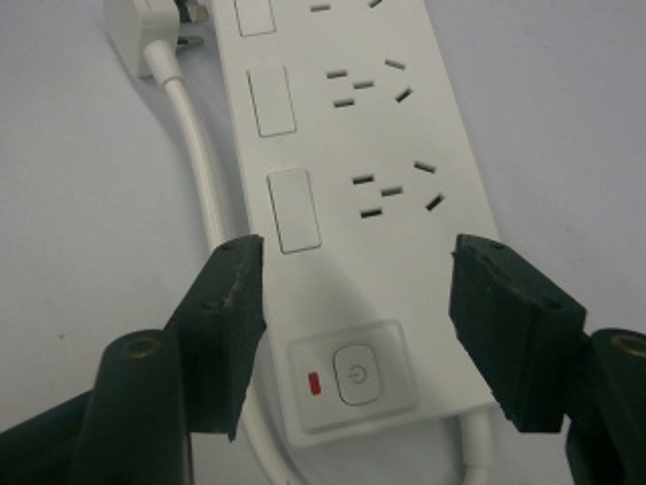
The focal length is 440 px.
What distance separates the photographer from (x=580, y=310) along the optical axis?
0.07 meters

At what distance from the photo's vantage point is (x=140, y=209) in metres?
0.17

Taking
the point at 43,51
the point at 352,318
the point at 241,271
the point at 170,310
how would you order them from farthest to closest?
the point at 43,51 > the point at 170,310 > the point at 352,318 > the point at 241,271

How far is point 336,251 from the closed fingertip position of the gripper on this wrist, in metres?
0.04

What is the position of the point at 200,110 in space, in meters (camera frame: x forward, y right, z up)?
(0.187, -0.052, 0.057)

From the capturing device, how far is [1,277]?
0.17 metres

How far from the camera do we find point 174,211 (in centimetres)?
17.5

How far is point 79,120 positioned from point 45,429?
0.16 m

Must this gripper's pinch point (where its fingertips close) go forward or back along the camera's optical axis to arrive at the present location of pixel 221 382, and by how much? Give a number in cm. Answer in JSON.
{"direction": "back", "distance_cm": 4.0}

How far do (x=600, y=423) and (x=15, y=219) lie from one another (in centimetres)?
19.8

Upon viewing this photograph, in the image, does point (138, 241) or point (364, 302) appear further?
point (138, 241)

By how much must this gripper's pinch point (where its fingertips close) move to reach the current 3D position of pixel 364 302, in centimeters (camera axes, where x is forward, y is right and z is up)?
(3.3, 0.6, -1.1)

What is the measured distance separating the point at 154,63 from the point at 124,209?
0.06 meters

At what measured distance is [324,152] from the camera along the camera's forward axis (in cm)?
15.8

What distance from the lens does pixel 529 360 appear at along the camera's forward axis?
0.240 feet

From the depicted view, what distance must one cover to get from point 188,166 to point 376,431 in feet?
0.41

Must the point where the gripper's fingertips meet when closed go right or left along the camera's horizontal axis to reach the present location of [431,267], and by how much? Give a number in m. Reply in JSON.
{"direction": "right", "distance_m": 0.029}

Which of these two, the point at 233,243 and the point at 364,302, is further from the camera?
the point at 364,302

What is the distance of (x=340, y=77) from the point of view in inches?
6.54

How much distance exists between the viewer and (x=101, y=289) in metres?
0.17

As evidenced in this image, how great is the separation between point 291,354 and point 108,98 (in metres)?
0.14

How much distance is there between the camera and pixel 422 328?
5.68 inches

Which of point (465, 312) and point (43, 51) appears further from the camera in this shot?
point (43, 51)

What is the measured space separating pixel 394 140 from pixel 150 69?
9.8 cm

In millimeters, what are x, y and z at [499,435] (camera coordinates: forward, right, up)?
(160, 65, -71)

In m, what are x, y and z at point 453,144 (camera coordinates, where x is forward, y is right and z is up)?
(0.161, 0.048, 0.036)

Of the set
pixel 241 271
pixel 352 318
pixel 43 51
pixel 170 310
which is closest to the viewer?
pixel 241 271
